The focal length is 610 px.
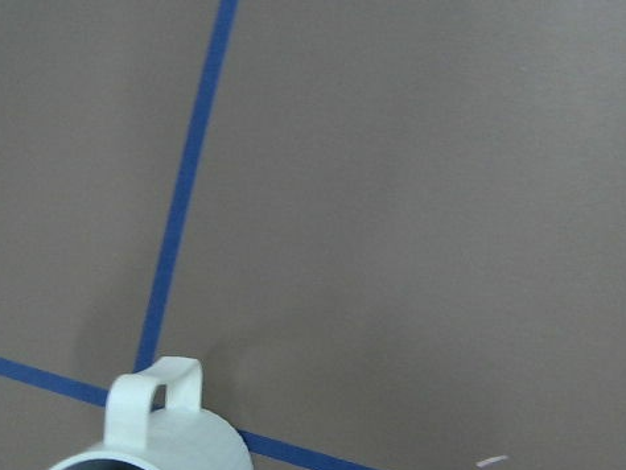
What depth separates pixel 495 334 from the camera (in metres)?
0.309

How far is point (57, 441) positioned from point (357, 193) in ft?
0.713

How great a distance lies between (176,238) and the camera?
1.085ft

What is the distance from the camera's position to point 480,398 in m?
0.309

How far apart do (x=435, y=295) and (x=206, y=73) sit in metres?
0.170

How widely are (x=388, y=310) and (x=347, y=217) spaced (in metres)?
0.053

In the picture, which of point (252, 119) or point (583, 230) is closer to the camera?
point (583, 230)

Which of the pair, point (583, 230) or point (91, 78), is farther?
point (91, 78)

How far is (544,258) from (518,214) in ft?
0.082

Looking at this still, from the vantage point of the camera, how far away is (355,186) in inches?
12.63

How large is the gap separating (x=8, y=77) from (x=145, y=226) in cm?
12.0

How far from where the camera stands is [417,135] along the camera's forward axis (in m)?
0.318

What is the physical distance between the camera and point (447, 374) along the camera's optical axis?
0.311m

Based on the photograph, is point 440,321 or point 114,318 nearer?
point 440,321

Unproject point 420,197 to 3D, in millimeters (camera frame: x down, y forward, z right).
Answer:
(-19, 317, 55)

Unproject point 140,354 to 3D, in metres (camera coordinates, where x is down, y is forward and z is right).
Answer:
(0.066, 0.330, -0.095)

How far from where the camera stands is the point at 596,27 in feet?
1.021

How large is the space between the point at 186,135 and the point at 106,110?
4.9 centimetres

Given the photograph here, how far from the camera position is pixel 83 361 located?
13.14 inches

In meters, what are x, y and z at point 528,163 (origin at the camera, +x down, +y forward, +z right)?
(-0.036, 0.312, 0.107)

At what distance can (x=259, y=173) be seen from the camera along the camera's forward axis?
327mm
